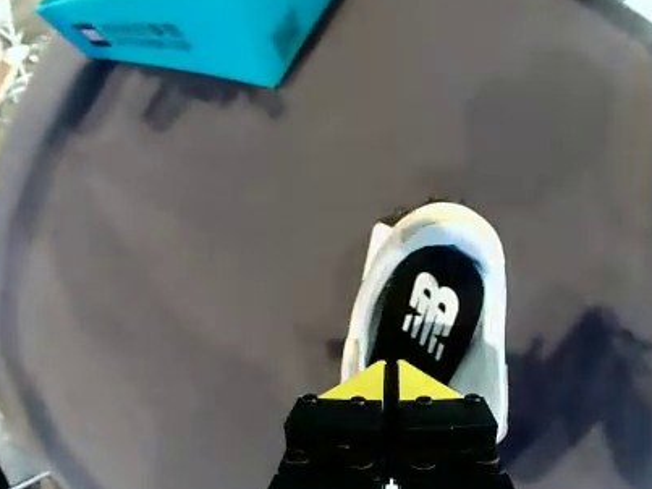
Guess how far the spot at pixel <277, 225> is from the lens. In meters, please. 0.286 meters
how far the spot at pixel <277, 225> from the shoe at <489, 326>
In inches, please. 7.3 inches
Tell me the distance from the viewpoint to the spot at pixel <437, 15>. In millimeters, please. 281 millimeters
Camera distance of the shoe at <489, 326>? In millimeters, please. 170 millimeters
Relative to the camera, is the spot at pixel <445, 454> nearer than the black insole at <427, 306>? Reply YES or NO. YES
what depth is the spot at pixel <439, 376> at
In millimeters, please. 203 millimeters
